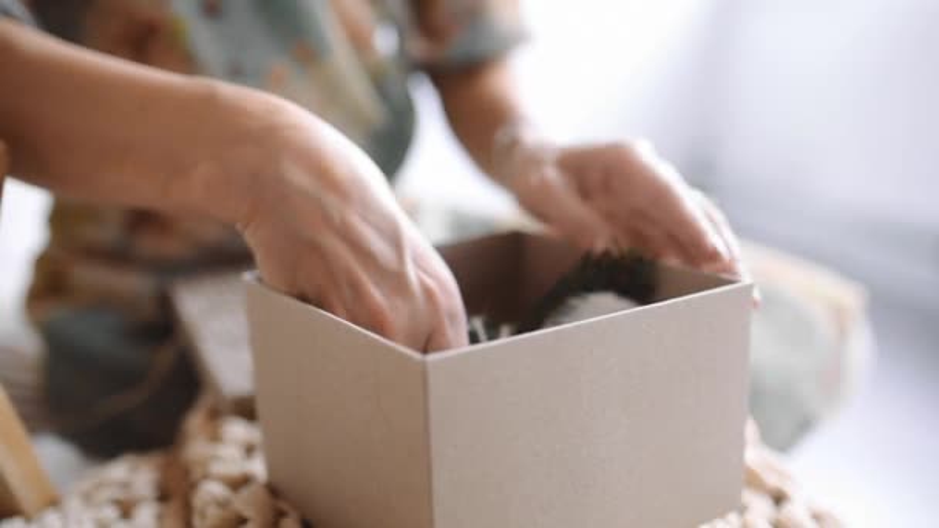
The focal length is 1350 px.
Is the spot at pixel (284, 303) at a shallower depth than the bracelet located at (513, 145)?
Yes.
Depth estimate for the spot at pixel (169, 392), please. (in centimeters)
83.7 centimeters.
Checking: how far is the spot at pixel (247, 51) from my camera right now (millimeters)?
807 millimeters.
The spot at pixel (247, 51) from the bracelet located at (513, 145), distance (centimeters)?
17.0 centimeters.
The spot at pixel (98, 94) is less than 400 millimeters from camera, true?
No.
